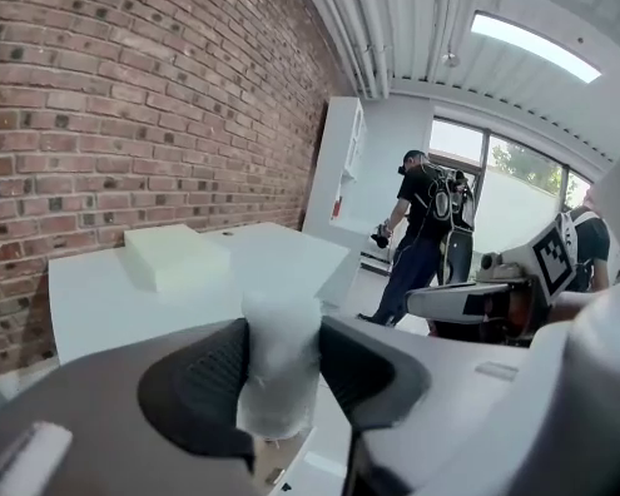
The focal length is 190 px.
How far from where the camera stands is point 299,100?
1136 mm

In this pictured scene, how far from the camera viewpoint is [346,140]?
4.865 ft

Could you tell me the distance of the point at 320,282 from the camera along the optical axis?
67.7cm

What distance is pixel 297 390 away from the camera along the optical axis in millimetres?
89

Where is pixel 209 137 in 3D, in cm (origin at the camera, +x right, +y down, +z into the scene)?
(-41.7, -46.8, 64.6)

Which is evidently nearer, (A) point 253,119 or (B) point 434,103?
(A) point 253,119

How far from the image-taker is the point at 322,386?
40.30 inches

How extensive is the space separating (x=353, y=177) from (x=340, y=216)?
508 millimetres

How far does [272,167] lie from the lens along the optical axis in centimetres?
113.5

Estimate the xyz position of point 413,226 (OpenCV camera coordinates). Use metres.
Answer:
(0.694, -0.134, 1.193)

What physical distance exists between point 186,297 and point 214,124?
2.315 ft

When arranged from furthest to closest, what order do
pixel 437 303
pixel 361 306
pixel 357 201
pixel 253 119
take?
pixel 357 201 → pixel 361 306 → pixel 253 119 → pixel 437 303

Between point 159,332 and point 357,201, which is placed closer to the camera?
point 159,332

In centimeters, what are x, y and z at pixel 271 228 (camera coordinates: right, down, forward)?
(-24.5, -12.2, 116.9)

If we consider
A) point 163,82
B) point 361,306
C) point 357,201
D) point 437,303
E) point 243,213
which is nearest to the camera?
point 437,303

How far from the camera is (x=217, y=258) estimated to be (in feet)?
1.722

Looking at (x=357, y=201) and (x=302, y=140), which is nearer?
(x=302, y=140)

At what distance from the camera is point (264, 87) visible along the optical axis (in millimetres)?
797

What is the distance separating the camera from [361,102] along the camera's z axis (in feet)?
7.822

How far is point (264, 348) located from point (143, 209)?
729 mm

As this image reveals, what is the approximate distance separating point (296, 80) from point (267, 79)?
0.339 m

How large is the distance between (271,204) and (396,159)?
216.3 cm

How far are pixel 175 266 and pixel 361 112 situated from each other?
1.968 metres
